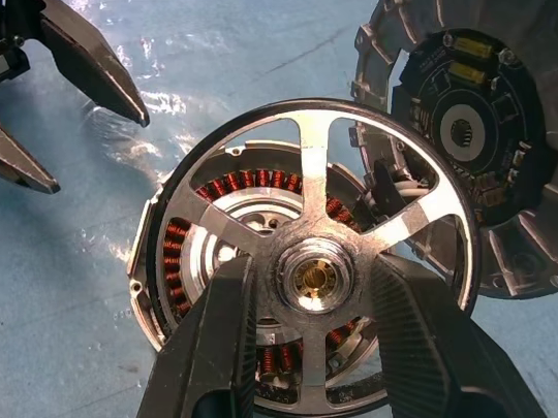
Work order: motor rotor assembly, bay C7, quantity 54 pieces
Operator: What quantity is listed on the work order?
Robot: 54 pieces
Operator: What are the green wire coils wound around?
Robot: The wire coils are reddish-orange rather than green, and they are arranged in a ring inside the round metal part.
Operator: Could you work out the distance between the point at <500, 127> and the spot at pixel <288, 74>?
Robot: 15.2 centimeters
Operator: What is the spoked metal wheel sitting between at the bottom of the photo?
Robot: The spoked wheel is between two black gripper fingers.
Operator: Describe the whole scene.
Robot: Black gripper fingers hold a spoked metal ring above a round part with coils of wire. A large dark round part with a circuit board at its center lies to the right, and another dark pair of jaws shows at the upper left. Everything is over a shiny blue surface.
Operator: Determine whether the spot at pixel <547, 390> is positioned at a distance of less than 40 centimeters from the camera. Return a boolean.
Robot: True
